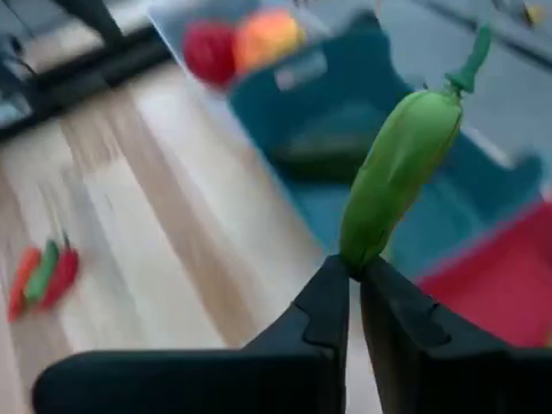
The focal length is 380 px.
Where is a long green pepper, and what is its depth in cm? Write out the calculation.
Location: (40, 276)
Edges: (29, 302), (55, 243)
Size in pixels = √((55 − 29)² + (302 − 243)²) = 64 px
Actual size ≈ 4.9 cm
Distance from the camera = focal length × actual size ÷ size in pixels = 380 × 4.9 ÷ 64 = 29.1 cm
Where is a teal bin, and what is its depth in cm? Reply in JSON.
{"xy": [331, 90], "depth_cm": 33.8}
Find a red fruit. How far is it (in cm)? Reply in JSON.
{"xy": [209, 35], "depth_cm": 35.0}
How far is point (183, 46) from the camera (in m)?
0.364
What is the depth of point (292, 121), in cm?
34.1
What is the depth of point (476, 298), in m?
0.257
